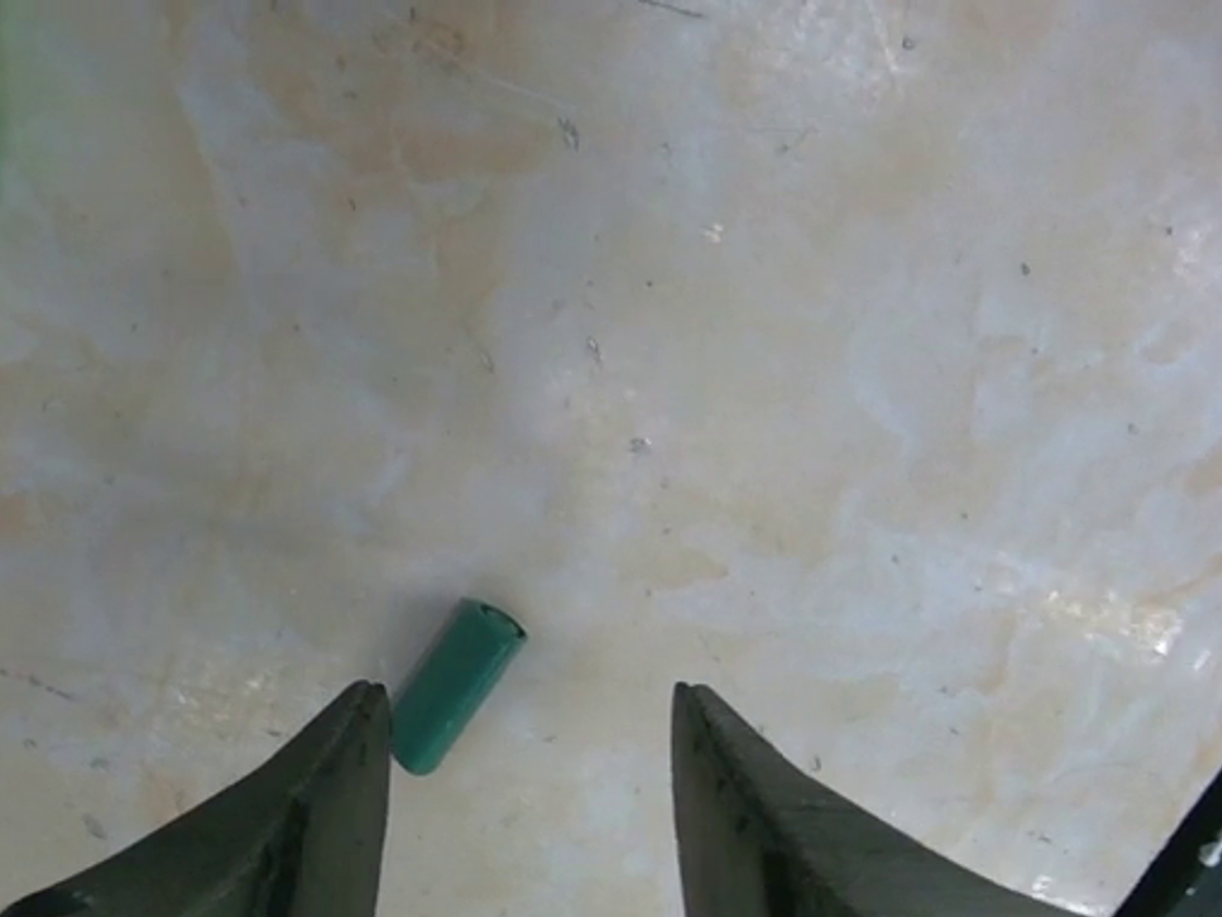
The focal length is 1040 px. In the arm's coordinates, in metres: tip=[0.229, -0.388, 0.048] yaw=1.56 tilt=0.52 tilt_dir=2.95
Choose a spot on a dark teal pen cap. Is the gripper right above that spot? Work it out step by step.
Dark teal pen cap: pixel (459, 685)
Spot straight below the gripper: (512, 628)
Gap right in the picture ≈ -0.009 m
Gap up in the picture ≈ -0.010 m
Picture right, in the arm's axes = (cos(yaw), sin(yaw)) = (cos(1.56), sin(1.56)) = (0.011, 1.000)
Picture up, in the arm's axes = (-sin(yaw), cos(yaw)) = (-1.000, 0.011)
Move = gap right × picture right + gap up × picture up = -0.009 × (0.011, 1.000) + (-0.010) × (-1.000, 0.011) = (0.010, -0.009) m
Target = tip + move = (0.229, -0.388) + (0.010, -0.009) = (0.239, -0.397) m
Distance to move = √(0.010² + (-0.009)²) = 0.013 m
Lined up (within 0.02 m)? 0.013 < 0.02, so yes
